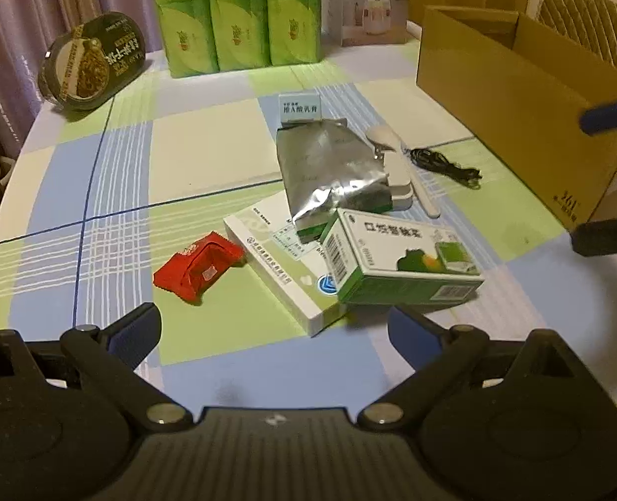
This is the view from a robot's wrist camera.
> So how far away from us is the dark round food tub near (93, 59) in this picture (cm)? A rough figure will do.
43
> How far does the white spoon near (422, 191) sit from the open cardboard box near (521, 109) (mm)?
150
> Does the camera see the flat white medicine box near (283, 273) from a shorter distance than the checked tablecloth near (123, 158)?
Yes.
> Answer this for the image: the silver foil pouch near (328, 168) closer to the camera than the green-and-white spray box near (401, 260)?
No.
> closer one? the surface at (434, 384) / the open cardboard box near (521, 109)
surface at (434, 384)
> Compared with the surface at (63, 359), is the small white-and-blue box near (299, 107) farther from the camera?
Yes.
